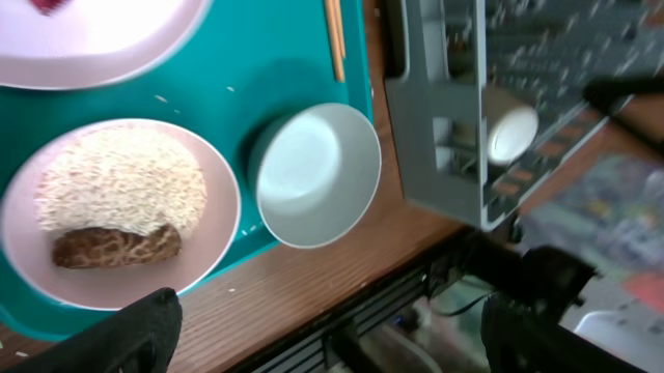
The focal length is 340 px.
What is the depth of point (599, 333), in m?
0.347
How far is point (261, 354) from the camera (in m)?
0.349
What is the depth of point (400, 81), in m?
0.321
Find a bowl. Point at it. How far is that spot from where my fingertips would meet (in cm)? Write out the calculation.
Where the fingertips would meet: pixel (329, 306), depth ≈ 9.5 cm
Bowl: pixel (314, 161), depth ≈ 31.3 cm
Forward = object depth − fingertip depth = 31.3 − 9.5 = 21.8 cm
Right of the fingertips ≈ -1.6 cm
Down from the fingertips ≈ -5.8 cm
Straight-line distance = √(forward² + right² + down²) = √(21.8² + (-1.6)² + (-5.8)²) = 22.6 cm
